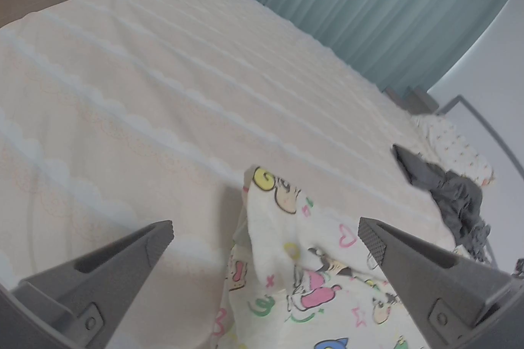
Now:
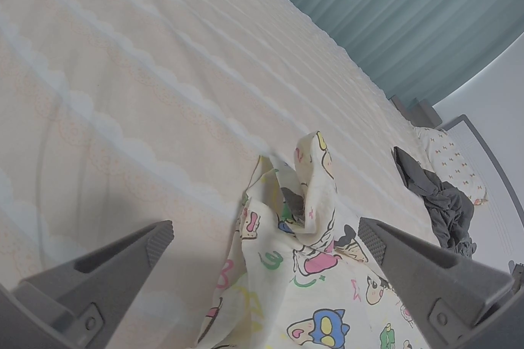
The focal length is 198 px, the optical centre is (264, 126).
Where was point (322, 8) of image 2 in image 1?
[304, 9]
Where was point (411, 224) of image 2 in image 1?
[418, 223]
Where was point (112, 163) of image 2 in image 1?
[95, 229]
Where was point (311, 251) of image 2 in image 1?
[306, 287]
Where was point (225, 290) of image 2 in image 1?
[220, 337]
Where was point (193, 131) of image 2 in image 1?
[172, 180]
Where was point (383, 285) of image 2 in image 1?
[391, 301]
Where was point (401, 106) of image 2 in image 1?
[395, 96]
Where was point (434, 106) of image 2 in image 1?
[428, 90]
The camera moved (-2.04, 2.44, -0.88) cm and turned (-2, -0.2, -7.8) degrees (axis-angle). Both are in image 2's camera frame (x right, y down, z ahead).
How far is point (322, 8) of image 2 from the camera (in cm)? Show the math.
In image 1: (304, 9)
Lens distortion: too large to triangulate
Depth by eye: about 118.2 cm
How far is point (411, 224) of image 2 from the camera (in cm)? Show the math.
In image 1: (418, 223)
Lens distortion: too large to triangulate
Depth by eye: about 34.9 cm
